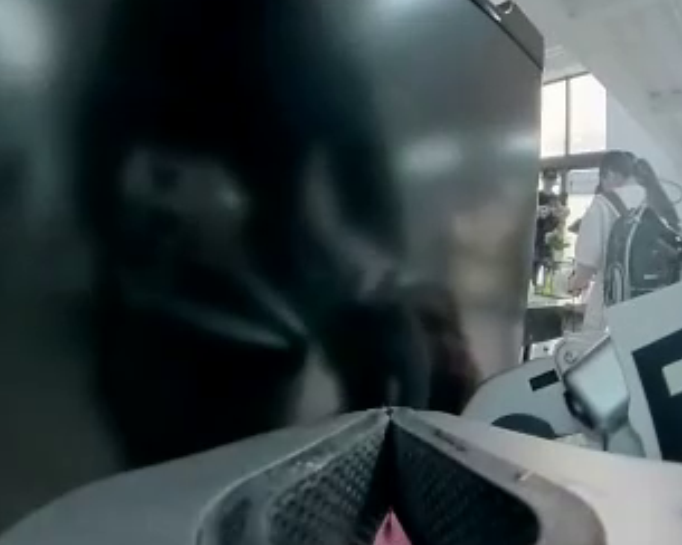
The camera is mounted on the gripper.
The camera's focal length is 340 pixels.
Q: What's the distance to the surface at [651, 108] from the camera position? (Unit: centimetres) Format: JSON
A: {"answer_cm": 244.4}
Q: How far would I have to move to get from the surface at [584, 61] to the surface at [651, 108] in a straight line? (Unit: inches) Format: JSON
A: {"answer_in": 59.0}
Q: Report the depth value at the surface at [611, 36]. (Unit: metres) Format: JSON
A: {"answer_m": 1.755}
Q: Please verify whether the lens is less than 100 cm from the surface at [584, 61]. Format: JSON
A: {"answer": false}
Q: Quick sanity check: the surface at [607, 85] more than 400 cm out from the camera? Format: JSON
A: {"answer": false}
